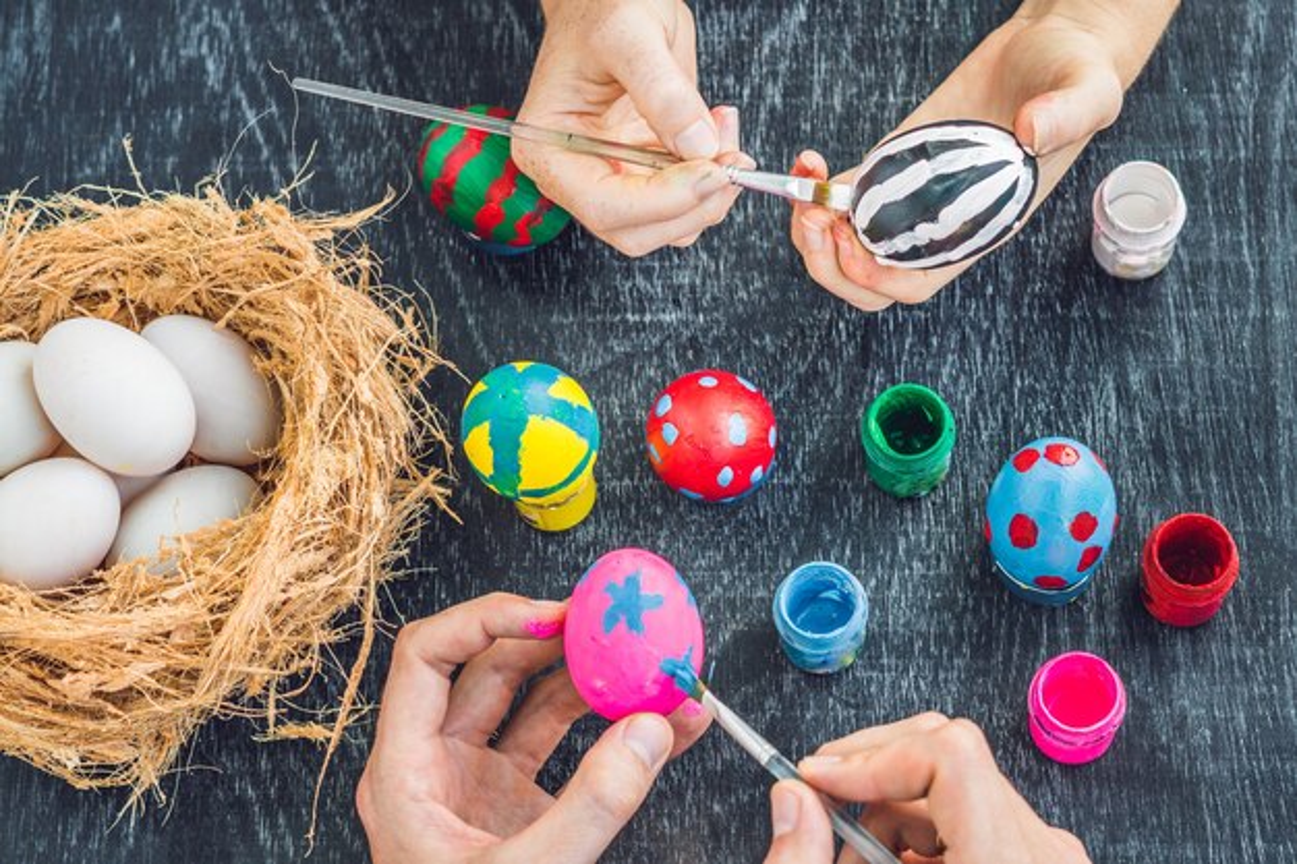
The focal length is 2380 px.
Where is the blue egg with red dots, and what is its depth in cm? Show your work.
Position in the image: (1051, 521)
Edges: (1039, 601), (1061, 438)
Span in pixels = √((1061 − 1039)² + (601 − 438)²) = 164 px
True span ≈ 5.3 cm
Depth = focal length × true span / span in pixels = 2380 × 5.3 / 164 = 76.9 cm
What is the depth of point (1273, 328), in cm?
82.5
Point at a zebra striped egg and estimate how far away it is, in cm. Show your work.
Position in the image: (941, 193)
Edges: (854, 224), (1034, 160)
Span in pixels = √((1034 − 854)² + (224 − 160)²) = 191 px
True span ≈ 5.9 cm
Depth = focal length × true span / span in pixels = 2380 × 5.9 / 191 = 73.5 cm
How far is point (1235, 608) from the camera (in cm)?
80.1
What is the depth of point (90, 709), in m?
0.77
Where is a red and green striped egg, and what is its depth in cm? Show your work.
Position in the image: (485, 187)
Edges: (427, 129), (543, 243)
Span in pixels = √((543 − 427)² + (243 − 129)²) = 163 px
True span ≈ 5.7 cm
Depth = focal length × true span / span in pixels = 2380 × 5.7 / 163 = 83.2 cm
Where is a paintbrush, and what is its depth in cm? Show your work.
Position in the image: (587, 146)
Edges: (293, 83), (848, 199)
Span in pixels = √((848 − 293)² + (199 − 83)²) = 567 px
True span ≈ 18.3 cm
Depth = focal length × true span / span in pixels = 2380 × 18.3 / 567 = 76.8 cm
